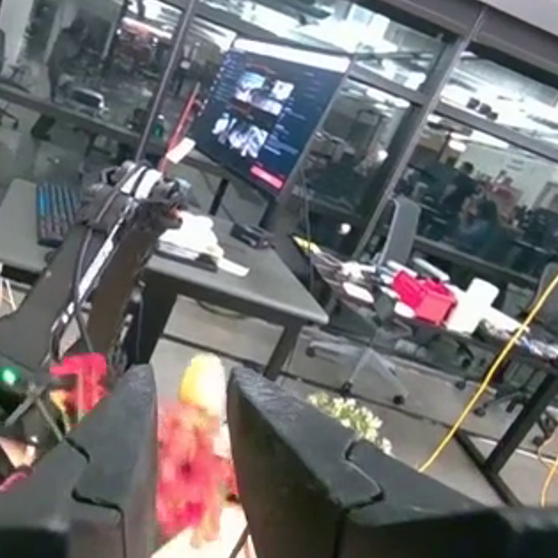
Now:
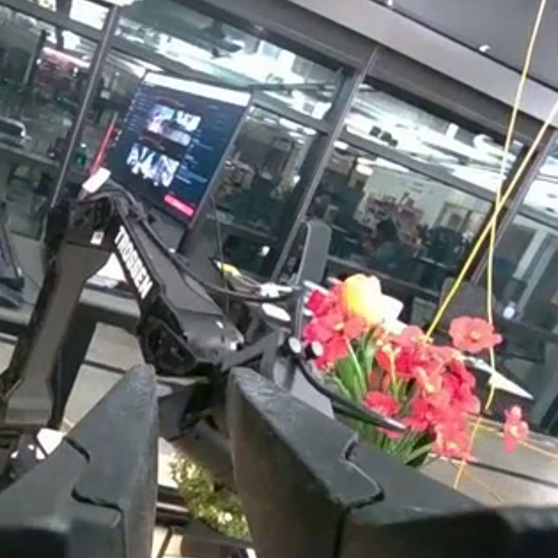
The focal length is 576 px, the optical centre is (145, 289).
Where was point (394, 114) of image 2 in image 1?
[496, 84]
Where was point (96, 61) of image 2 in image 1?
[180, 29]
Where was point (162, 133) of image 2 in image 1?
[251, 102]
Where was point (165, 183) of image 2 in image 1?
[253, 154]
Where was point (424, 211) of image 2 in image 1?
[522, 191]
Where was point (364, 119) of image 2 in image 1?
[460, 90]
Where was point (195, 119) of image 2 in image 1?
[288, 87]
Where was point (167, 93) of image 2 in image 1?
[258, 59]
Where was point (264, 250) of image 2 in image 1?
[345, 228]
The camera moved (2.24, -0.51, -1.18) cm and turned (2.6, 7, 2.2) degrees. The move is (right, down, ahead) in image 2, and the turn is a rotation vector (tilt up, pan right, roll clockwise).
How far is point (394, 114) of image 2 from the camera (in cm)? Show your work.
In image 1: (496, 84)
Lens distortion: small
Corrected for the turn = (496, 84) rotated by (-2.6, -7, -2.2) degrees = (395, 114)
Parallax in x = 395 - 394 = 1 px, too small to triangulate
Estimated depth ~ 372.0 cm
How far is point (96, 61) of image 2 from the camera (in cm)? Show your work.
In image 1: (180, 29)
Lens distortion: small
Corrected for the turn = (180, 29) rotated by (-2.6, -7, -2.2) degrees = (100, 60)
Parallax in x = 100 - 96 = 4 px, too small to triangulate
Estimated depth ~ 343.8 cm
